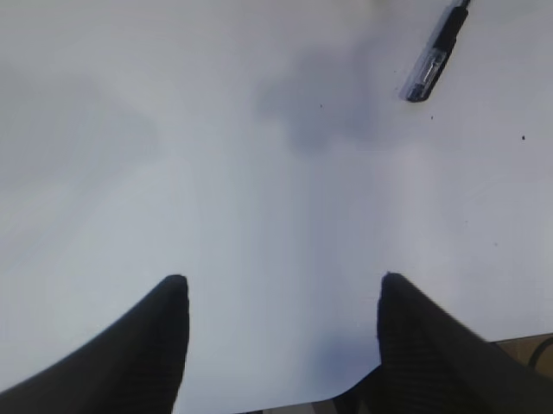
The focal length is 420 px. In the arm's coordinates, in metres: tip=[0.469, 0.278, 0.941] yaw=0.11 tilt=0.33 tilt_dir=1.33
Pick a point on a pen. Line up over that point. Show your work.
Pen: pixel (436, 59)
Going straight down, the gripper lands at: (252, 226)
Offset right in the image ≈ 0.120 m
Offset up in the image ≈ 0.112 m
Image right, in the arm's axes = (cos(yaw), sin(yaw)) = (cos(0.11), sin(0.11)) = (0.994, 0.110)
Image up, in the arm's axes = (-sin(yaw), cos(yaw)) = (-0.110, 0.994)
Move = offset right × image right + offset up × image up = 0.120 × (0.994, 0.110) + 0.112 × (-0.110, 0.994) = (0.107, 0.125) m
Goal = tip + move = (0.469, 0.278) + (0.107, 0.125) = (0.576, 0.403) m
Distance to move = √(0.107² + 0.125²) = 0.165 m
Lined up to begin with (within 0.02 m)? 0.165 ≥ 0.02, so no
